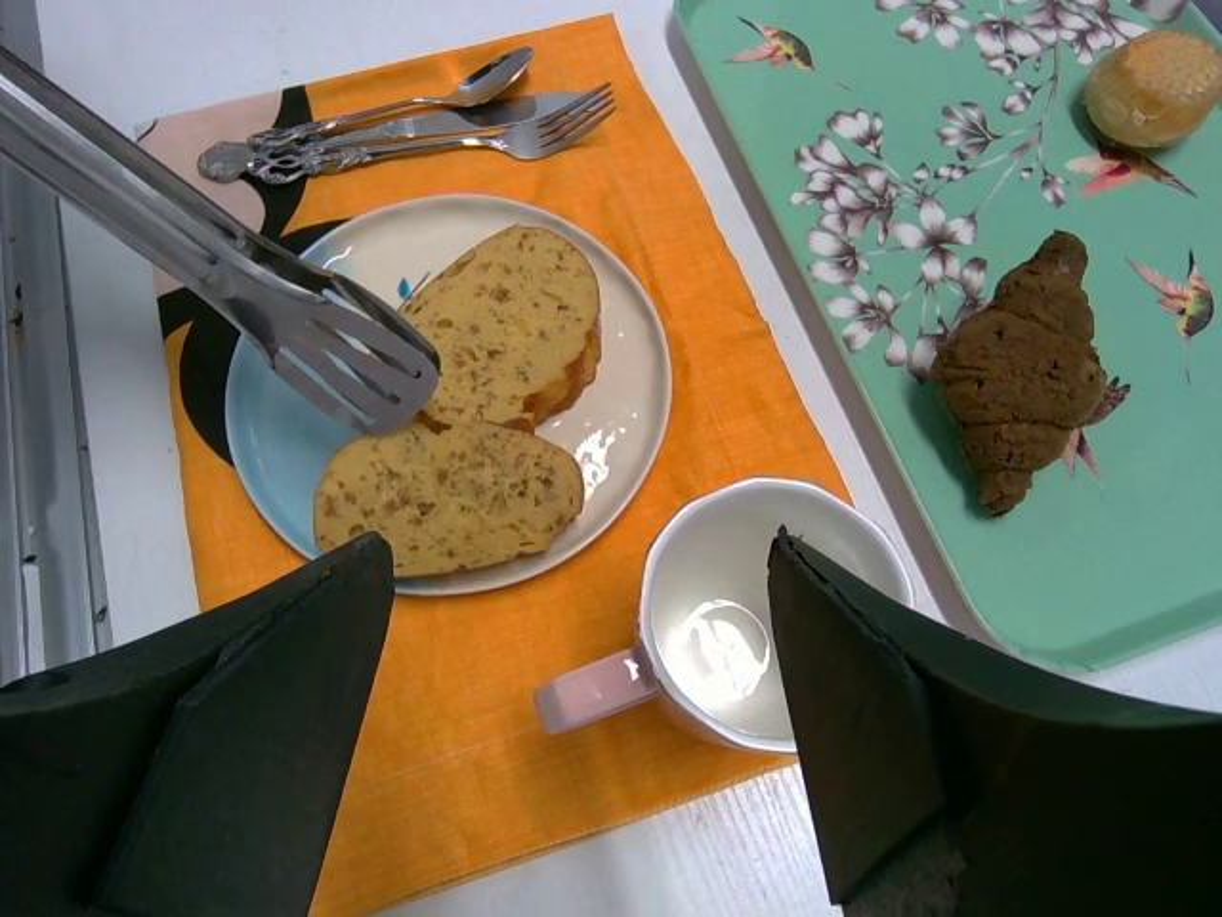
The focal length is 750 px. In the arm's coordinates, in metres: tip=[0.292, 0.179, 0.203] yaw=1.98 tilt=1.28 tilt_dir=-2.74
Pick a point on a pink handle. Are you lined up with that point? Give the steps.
Pink handle: at (608, 686)
Going straight down, the gripper lands at: (575, 672)
Offset right in the picture ≈ 0.010 m
Offset up in the picture ≈ -0.015 m
Picture right, in the arm's axes = (cos(yaw), sin(yaw)) = (cos(1.98), sin(1.98)) = (-0.398, 0.917)
Picture up, in the arm's axes = (-sin(yaw), cos(yaw)) = (-0.917, -0.398)
Move = offset right · picture right + offset up · picture up = 0.010 · (-0.398, 0.917) + (-0.015) · (-0.917, -0.398) = (0.010, 0.015) m
Target = tip + move = (0.292, 0.179) + (0.010, 0.015) = (0.302, 0.194) m
Length of the move = √(0.010² + 0.015²) = 0.018 m
Lined up (within 0.02 m)? 0.018 < 0.02, so yes
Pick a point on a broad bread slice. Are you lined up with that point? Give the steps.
Broad bread slice: at (468, 495)
Going straight down, the gripper lands at: (575, 672)
Offset right in the picture ≈ -0.045 m
Offset up in the picture ≈ 0.064 m
Picture right, in the arm's axes = (cos(yaw), sin(yaw)) = (cos(1.98), sin(1.98)) = (-0.398, 0.917)
Picture up, in the arm's axes = (-sin(yaw), cos(yaw)) = (-0.917, -0.398)
Move = offset right · picture right + offset up · picture up = -0.045 · (-0.398, 0.917) + 0.064 · (-0.917, -0.398) = (-0.041, -0.067) m
Target = tip + move = (0.292, 0.179) + (-0.041, -0.067) = (0.251, 0.112) m
Length of the move = √((-0.041)² + (-0.067)²) = 0.079 m
Lined up (within 0.02 m)? 0.079 ≥ 0.02, so no
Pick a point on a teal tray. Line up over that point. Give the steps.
Teal tray: at (913, 138)
Going straight down, the gripper lands at: (575, 672)
Offset right in the picture ≈ 0.185 m
Offset up in the picture ≈ 0.301 m
Picture right, in the arm's axes = (cos(yaw), sin(yaw)) = (cos(1.98), sin(1.98)) = (-0.398, 0.917)
Picture up, in the arm's axes = (-sin(yaw), cos(yaw)) = (-0.917, -0.398)
Move = offset right · picture right + offset up · picture up = 0.185 · (-0.398, 0.917) + 0.301 · (-0.917, -0.398) = (-0.350, 0.050) m
Target = tip + move = (0.292, 0.179) + (-0.350, 0.050) = (-0.058, 0.229) m
Length of the move = √((-0.350)² + 0.050²) = 0.354 m
Lined up to begin with (within 0.02 m)? 0.354 ≥ 0.02, so no
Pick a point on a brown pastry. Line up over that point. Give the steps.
Brown pastry: at (1020, 377)
Going straight down, the gripper lands at: (575, 672)
Offset right in the picture ≈ 0.190 m
Offset up in the picture ≈ 0.121 m
Picture right, in the arm's axes = (cos(yaw), sin(yaw)) = (cos(1.98), sin(1.98)) = (-0.398, 0.917)
Picture up, in the arm's axes = (-sin(yaw), cos(yaw)) = (-0.917, -0.398)
Move = offset right · picture right + offset up · picture up = 0.190 · (-0.398, 0.917) + 0.121 · (-0.917, -0.398) = (-0.187, 0.126) m
Target = tip + move = (0.292, 0.179) + (-0.187, 0.126) = (0.105, 0.305) m
Length of the move = √((-0.187)² + 0.126²) = 0.225 m
Lined up to begin with (within 0.02 m)? 0.225 ≥ 0.02, so no
